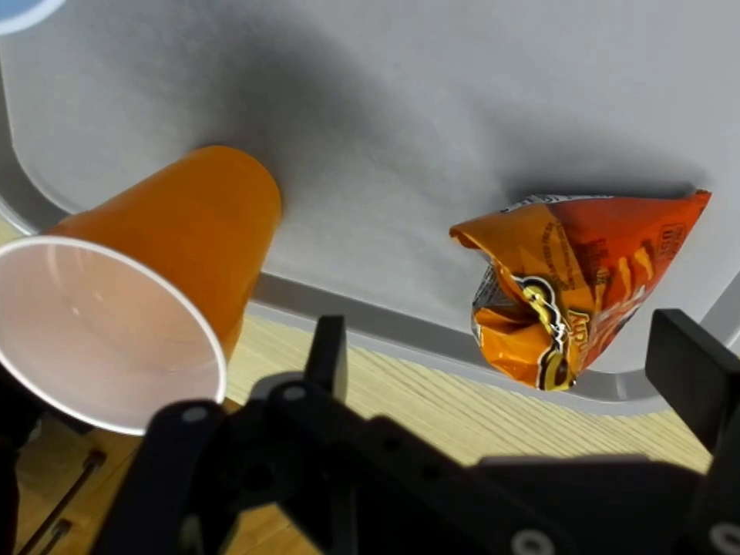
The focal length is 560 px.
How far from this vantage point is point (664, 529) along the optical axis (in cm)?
7.8

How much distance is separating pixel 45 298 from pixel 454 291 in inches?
7.54

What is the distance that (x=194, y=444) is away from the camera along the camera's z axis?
0.098 m

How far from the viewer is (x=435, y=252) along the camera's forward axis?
0.295m

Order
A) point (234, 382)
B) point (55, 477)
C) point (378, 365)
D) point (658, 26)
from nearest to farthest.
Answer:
point (658, 26)
point (378, 365)
point (234, 382)
point (55, 477)

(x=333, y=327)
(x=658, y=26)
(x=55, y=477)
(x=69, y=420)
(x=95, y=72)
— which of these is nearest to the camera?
(x=333, y=327)

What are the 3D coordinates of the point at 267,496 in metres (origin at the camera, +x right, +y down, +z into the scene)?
(-0.019, 0.041, 0.107)

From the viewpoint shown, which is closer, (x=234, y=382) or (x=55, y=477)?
(x=234, y=382)

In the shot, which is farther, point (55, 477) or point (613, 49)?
point (55, 477)

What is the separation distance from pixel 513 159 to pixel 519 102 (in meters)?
0.027

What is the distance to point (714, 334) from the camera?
28.3cm

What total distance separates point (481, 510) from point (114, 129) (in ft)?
0.914

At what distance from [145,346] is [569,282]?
0.182 meters

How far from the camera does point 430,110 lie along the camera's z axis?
0.830ft

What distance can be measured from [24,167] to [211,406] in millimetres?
270

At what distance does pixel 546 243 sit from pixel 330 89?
0.392ft

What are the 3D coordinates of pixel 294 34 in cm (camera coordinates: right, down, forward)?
(-3.3, -10.6, 24.5)

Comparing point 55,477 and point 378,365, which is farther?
point 55,477

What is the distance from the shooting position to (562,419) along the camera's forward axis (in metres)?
0.352

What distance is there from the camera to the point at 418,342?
31.8cm

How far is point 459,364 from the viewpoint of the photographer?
12.50 inches

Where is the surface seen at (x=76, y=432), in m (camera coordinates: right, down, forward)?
(-0.847, 0.449, 1.671)

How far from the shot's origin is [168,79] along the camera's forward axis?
0.880 ft
